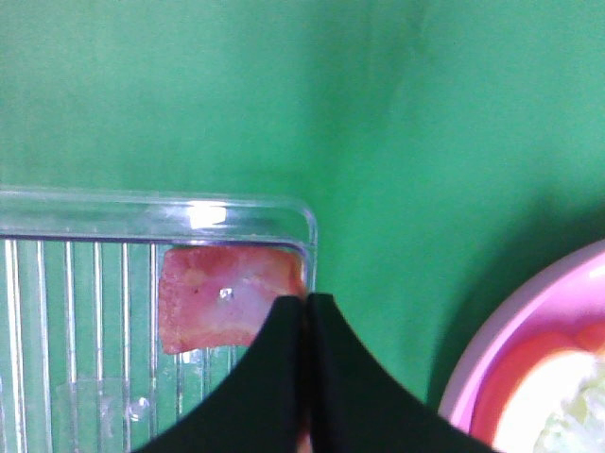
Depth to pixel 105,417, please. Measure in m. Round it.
About 0.20 metres
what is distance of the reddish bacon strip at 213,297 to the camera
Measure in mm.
About 189 millimetres
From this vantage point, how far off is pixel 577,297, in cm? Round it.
About 19 centimetres
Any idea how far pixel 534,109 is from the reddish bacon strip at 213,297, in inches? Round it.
About 6 inches
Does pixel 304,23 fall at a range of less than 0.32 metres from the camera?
Yep
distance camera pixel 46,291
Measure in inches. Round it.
About 8 inches
